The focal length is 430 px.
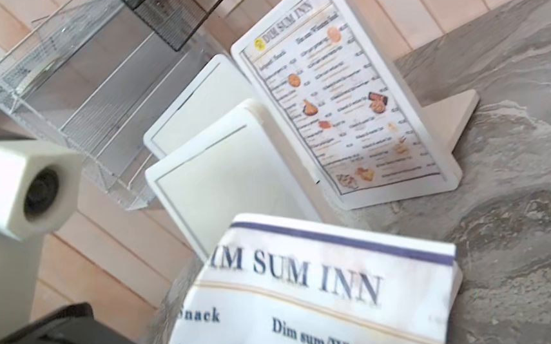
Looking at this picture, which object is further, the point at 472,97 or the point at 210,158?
the point at 472,97

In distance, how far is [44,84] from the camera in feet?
2.411

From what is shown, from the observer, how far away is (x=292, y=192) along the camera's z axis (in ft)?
0.828

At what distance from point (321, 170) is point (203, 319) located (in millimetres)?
343

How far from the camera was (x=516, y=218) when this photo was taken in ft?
1.058

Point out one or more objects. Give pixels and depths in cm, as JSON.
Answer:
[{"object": "framed menu", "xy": [345, 102], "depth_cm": 40.5}]

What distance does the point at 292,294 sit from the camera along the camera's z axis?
154 millimetres

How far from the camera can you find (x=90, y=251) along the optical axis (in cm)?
81.8

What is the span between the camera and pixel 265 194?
0.269m

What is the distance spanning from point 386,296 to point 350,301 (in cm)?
1.3

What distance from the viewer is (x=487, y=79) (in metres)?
0.464

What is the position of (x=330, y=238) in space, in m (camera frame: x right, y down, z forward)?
(0.020, 0.021, 0.150)

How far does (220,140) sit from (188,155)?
0.136 ft

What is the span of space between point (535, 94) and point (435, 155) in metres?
0.115

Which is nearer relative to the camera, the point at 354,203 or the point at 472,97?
the point at 472,97

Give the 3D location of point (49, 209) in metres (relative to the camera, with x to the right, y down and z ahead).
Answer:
(-0.086, 0.012, 0.177)

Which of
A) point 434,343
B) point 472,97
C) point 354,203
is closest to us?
point 434,343

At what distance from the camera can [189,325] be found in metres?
0.170
